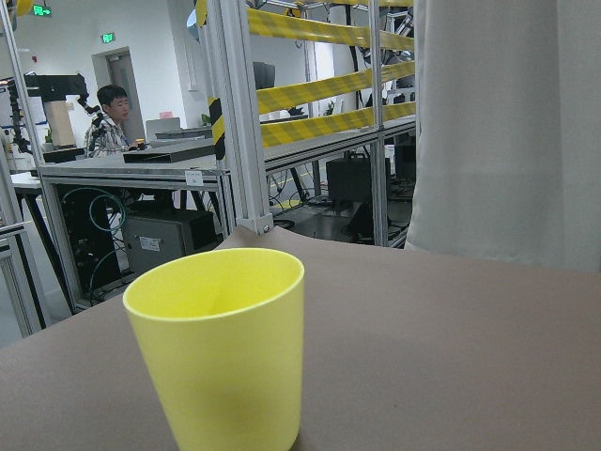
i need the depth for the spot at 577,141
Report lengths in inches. 30.2 in
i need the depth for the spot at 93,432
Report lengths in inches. 9.2 in
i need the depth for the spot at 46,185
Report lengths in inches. 80.8 in
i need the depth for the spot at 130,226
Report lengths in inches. 86.0 in
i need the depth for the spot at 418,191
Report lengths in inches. 40.0 in
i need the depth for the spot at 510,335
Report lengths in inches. 11.3 in
